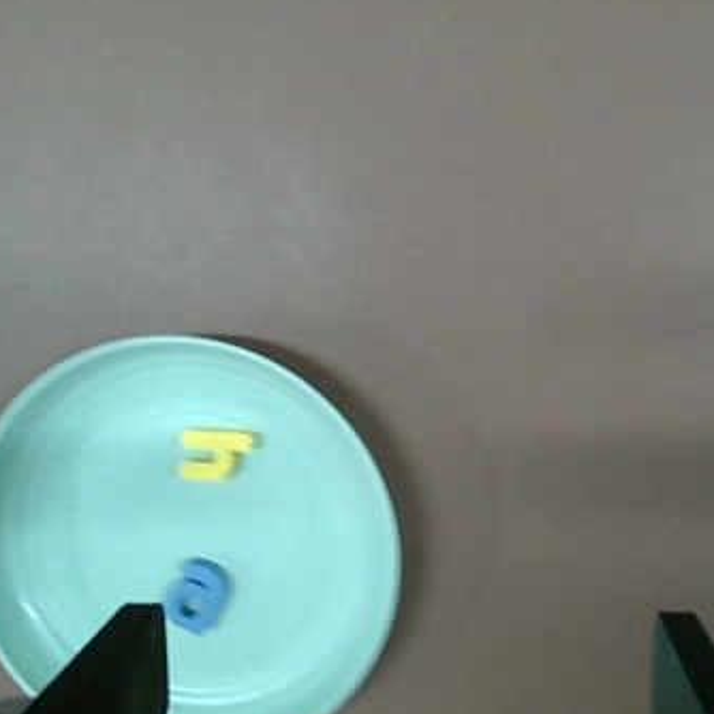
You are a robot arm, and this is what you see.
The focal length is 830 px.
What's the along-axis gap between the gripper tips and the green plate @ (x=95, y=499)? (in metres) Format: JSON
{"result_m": 0.227}

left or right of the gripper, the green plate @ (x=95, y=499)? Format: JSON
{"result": "left"}

